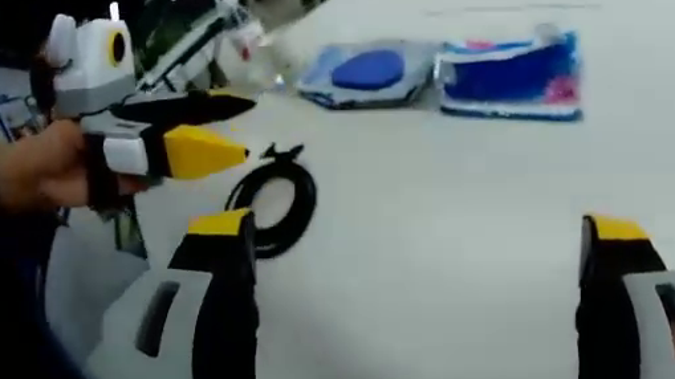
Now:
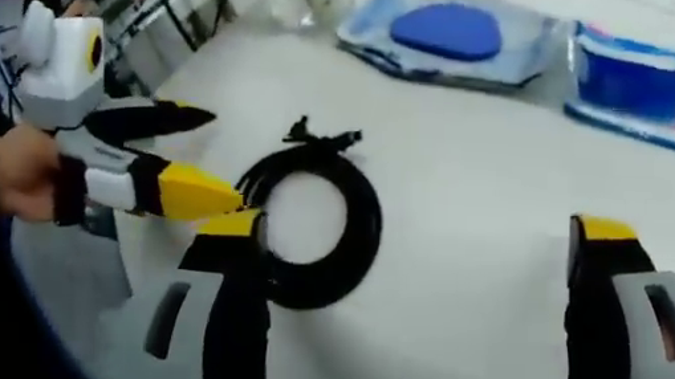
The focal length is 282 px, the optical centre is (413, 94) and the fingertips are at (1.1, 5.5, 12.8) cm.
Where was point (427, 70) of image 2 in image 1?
[348, 101]
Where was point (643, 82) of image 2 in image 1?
[499, 73]
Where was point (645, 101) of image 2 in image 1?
[506, 87]
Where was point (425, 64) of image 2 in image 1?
[347, 97]
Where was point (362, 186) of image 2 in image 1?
[306, 182]
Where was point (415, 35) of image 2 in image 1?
[344, 78]
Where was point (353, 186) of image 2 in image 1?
[301, 182]
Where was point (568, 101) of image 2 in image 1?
[441, 102]
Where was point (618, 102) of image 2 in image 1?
[485, 94]
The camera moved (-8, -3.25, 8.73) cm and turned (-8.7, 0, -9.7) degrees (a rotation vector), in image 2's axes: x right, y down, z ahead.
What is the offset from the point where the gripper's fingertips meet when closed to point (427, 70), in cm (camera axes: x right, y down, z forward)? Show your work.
In image 1: (348, 101)
Lens distortion: small
With the camera's turn undone = (348, 101) rotated by (8.7, 0, 9.7) degrees = (351, 47)
Parallax in x = 351 - 427 = -76 px
Pixels from centre = 351 - 413 = -62 px
Depth = (focal length · move right - pixels from centre · move ahead) / parallax = (282 · (-8) - (-62) · 8.73) / (-76) = (-2256 - (-541.26)) / (-76) = -1714.74 / (-76) = 22.6 cm
Right of the camera = (x - centre x) · depth / focal length = (427 - 413) · 22.6 / 282 = 1.1 cm
Down from the camera = (y - centre y) · depth / focal length = (70 - 94) · 22.6 / 282 = -1.9 cm
From the fingertips = (right, down, depth) - fingertips = (1.1, -1.9, 22.6) - (1.1, 5.5, 12.8) = (0.0, -7.4, 9.8) cm
Would closing now pinch that exact spot? no
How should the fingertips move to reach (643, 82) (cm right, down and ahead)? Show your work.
In image 1: (499, 73)
Lens distortion: too large to triangulate
Depth by eye ≈ 14.8 cm
Right of the camera ≈ 16.0 cm
Down from the camera ≈ -0.8 cm
From the fingertips = (right, down, depth) - fingertips = (16.0, -0.8, 14.8) - (1.1, 5.5, 12.8) = (14.9, -6.3, 2.0) cm
Would closing now pinch that exact spot? no
